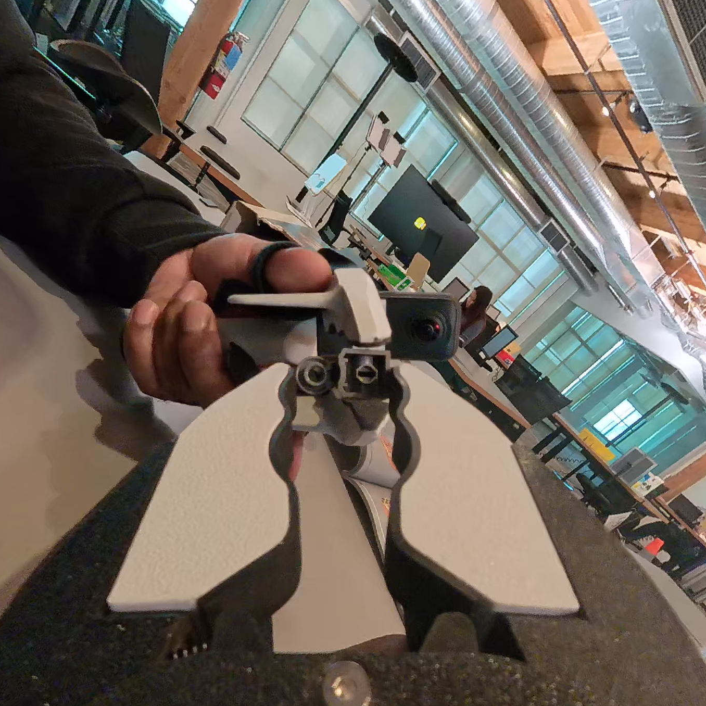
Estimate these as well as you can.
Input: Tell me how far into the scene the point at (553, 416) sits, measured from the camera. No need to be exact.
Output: 4.41 m.
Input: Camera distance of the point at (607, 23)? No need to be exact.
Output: 2.63 m.
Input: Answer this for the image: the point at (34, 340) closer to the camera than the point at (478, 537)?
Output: No.
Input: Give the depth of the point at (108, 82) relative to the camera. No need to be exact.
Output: 0.49 m.
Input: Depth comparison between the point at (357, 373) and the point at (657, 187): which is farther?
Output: The point at (657, 187).
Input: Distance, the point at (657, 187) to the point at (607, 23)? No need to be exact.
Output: 2.68 m.
